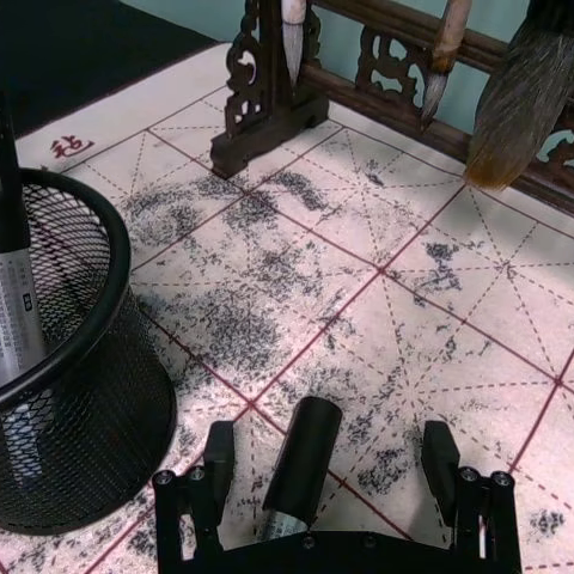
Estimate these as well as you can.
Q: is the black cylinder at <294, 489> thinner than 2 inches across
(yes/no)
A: yes
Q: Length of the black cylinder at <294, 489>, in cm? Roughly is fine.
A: 4
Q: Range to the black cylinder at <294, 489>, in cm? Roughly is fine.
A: 17
